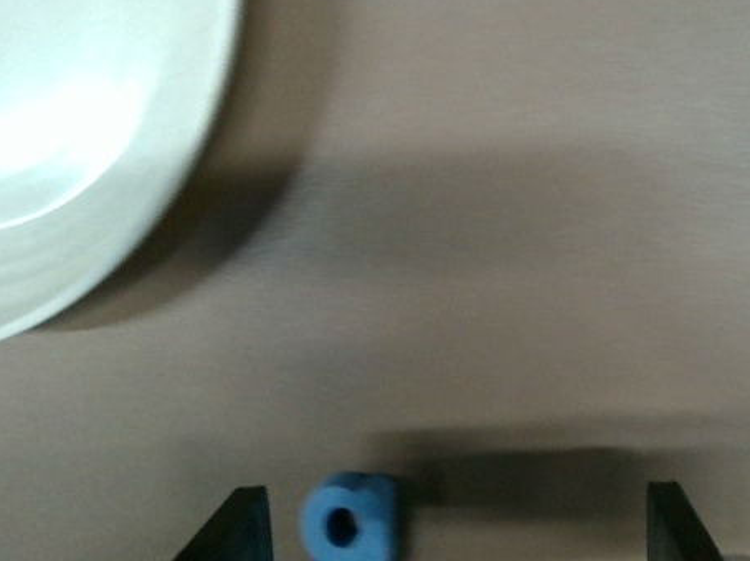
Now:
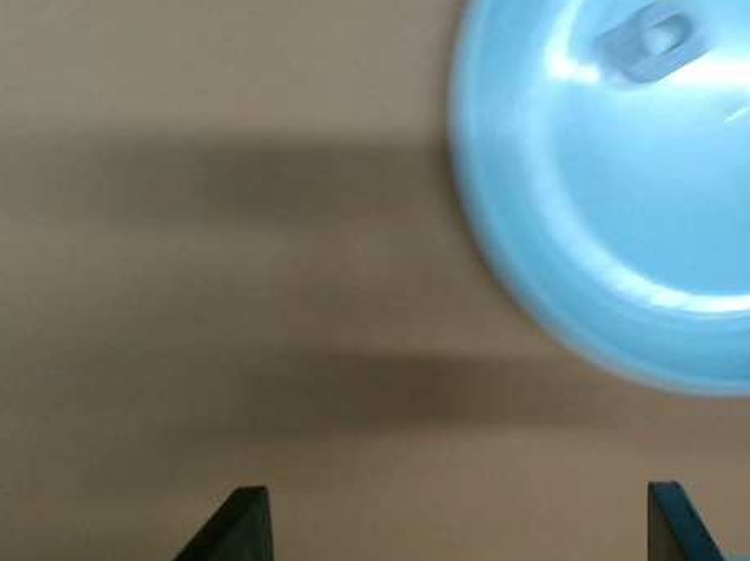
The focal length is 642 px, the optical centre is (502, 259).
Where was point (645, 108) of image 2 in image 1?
out of view
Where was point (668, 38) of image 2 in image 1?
out of view
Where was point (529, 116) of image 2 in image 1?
out of view
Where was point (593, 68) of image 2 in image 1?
out of view
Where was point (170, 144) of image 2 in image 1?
out of view
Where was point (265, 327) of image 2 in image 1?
out of view
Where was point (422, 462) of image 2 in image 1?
out of view
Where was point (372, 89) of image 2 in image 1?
out of view
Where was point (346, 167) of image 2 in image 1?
out of view
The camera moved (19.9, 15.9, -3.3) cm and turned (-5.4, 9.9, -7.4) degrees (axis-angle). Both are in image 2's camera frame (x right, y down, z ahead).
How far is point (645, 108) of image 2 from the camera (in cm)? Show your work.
Same point in image 1: out of view, so can't triangulate
Depth ≈ 22.7 cm
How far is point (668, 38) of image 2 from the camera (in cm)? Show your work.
Same point in image 1: out of view, so can't triangulate
Depth ≈ 22.3 cm
